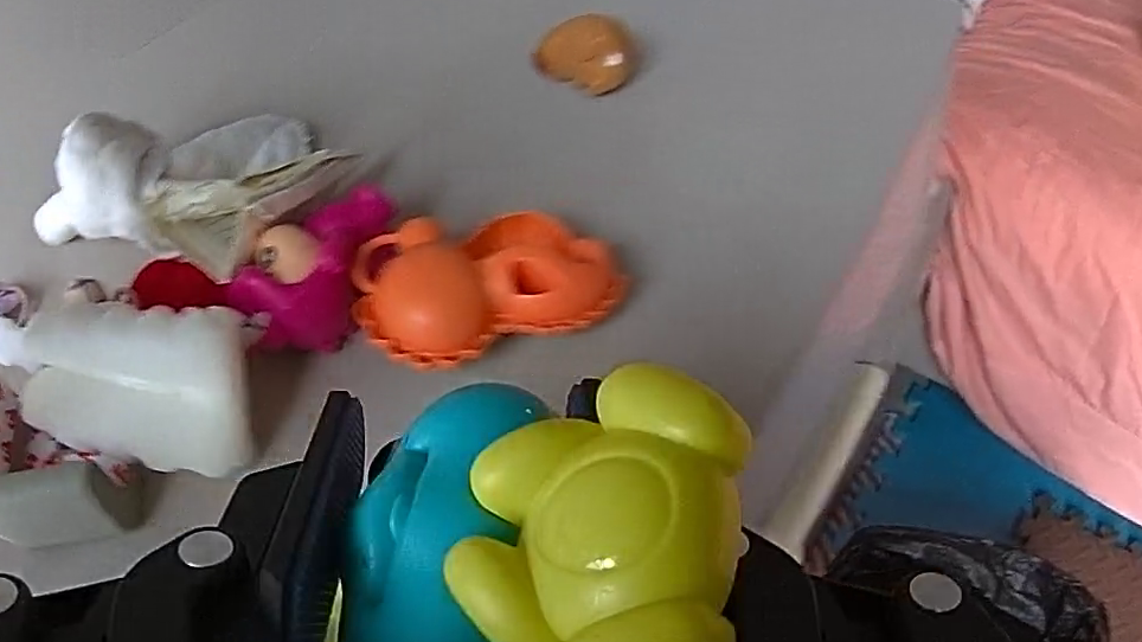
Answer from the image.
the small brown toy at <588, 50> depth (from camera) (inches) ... 12.1
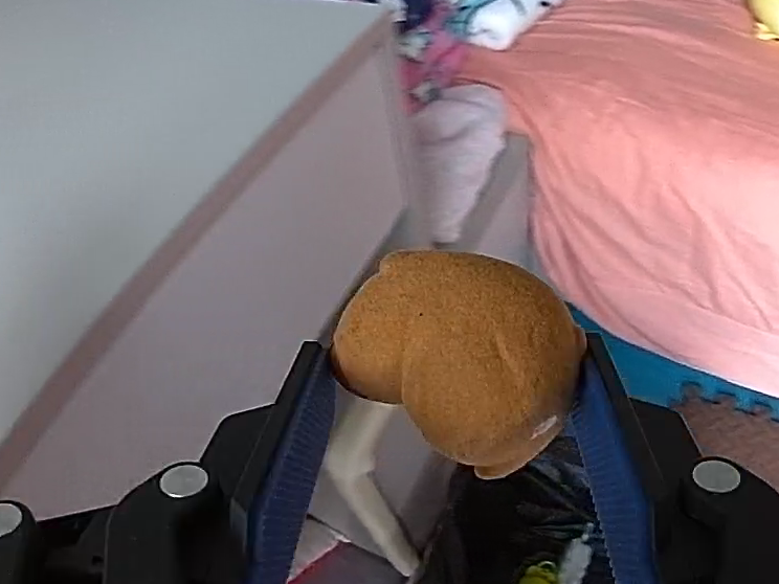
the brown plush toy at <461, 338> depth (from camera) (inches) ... 4.1
